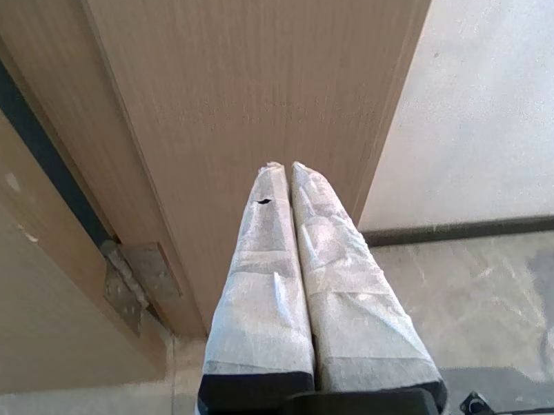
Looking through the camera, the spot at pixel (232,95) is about 29.3 cm away.
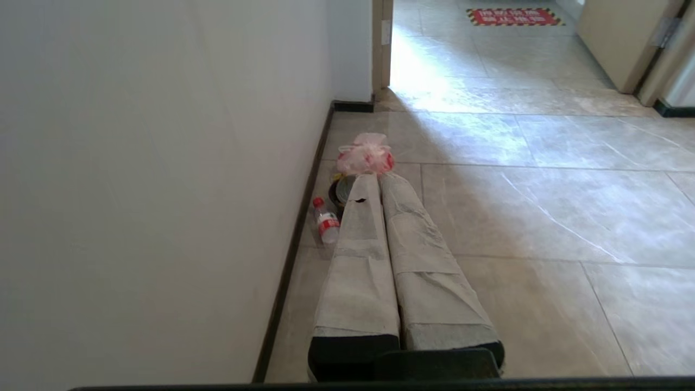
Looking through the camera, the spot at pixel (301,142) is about 103.0 cm away.
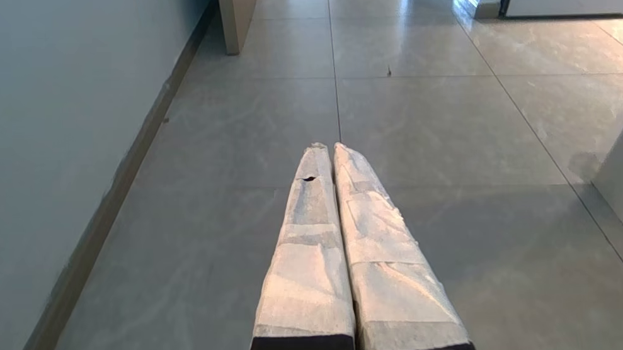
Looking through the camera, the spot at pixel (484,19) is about 201.6 cm away.
